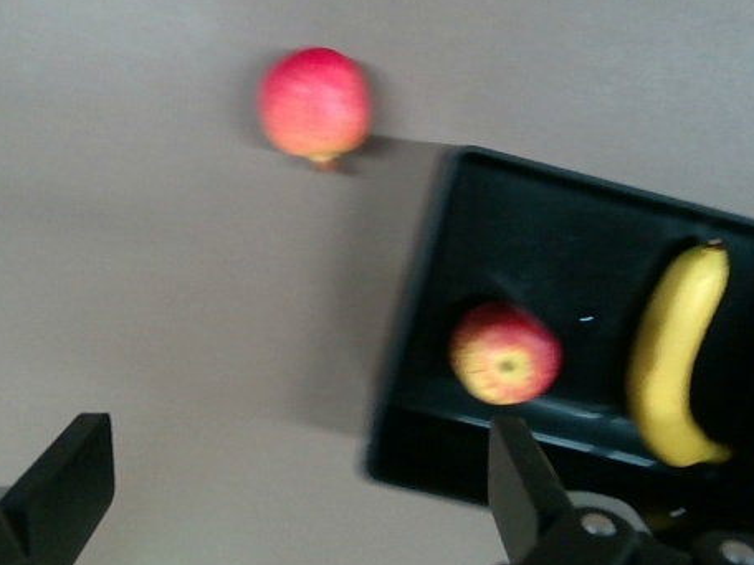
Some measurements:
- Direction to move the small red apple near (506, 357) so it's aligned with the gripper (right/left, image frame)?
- Left.
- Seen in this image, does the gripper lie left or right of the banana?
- Left.
